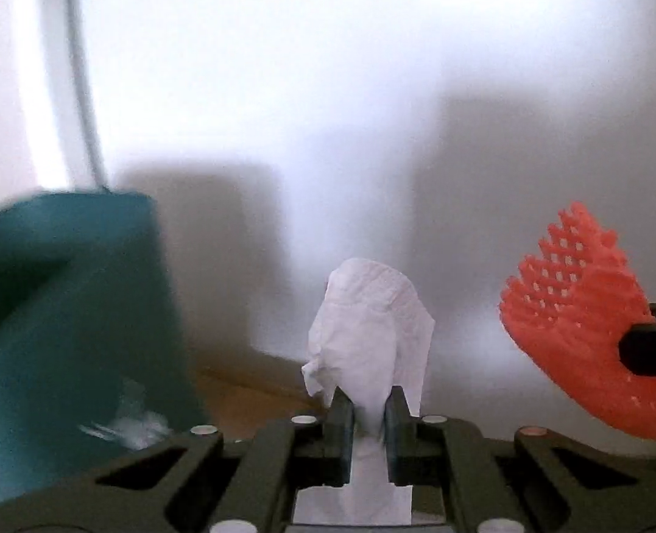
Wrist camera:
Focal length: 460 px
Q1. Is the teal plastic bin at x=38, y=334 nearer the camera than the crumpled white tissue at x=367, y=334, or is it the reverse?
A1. The crumpled white tissue

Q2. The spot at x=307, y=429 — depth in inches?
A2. 3.9 inches

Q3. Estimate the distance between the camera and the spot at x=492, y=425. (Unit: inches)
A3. 24.0 inches

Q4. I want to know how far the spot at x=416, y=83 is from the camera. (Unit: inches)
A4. 16.3 inches

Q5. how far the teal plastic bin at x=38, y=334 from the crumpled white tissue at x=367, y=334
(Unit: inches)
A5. 6.8 inches

